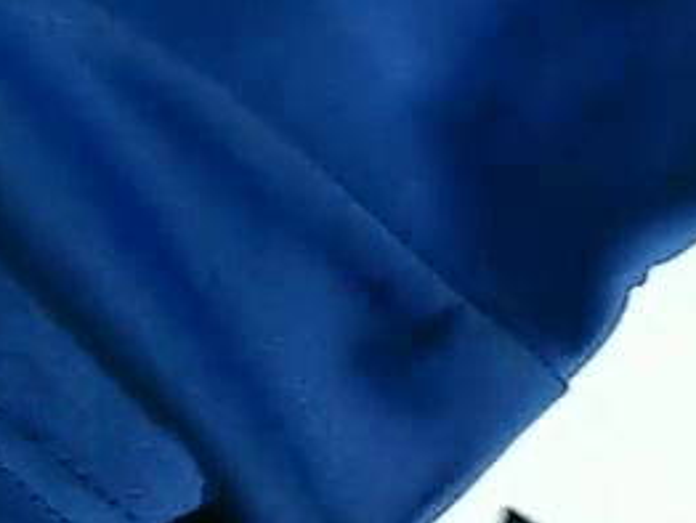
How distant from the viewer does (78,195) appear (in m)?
0.15

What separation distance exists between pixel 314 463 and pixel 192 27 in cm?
5.9

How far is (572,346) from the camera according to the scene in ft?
0.54

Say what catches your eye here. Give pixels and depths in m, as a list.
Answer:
- blue shirt [235,219]: 0.158 m

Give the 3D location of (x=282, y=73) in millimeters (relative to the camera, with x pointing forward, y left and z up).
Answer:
(157, 8, 24)

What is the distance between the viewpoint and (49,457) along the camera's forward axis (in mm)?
154

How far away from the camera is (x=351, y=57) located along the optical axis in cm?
15.9

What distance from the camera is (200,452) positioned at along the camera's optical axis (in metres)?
0.15

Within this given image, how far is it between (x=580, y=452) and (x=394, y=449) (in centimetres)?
3.2

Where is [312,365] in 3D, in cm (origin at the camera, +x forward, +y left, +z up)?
(16.1, 0.5, -1.4)

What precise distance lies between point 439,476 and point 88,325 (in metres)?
0.05

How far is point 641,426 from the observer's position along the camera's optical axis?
0.585 ft

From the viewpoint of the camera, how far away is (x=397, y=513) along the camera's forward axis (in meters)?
0.16

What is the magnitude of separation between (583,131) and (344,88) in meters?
0.03

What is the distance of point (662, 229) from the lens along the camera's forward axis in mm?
164
